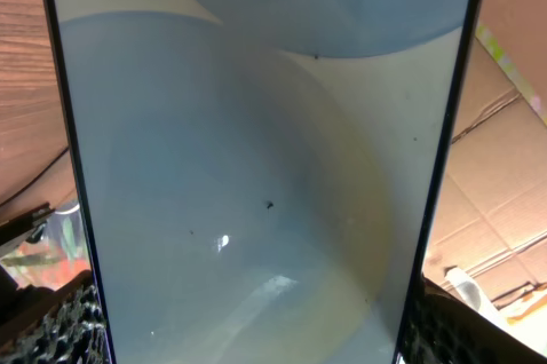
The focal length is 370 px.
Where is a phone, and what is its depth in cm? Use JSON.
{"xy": [261, 68], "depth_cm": 6.6}
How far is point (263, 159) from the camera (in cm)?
7.2
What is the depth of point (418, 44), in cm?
6.4
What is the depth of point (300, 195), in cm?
7.4
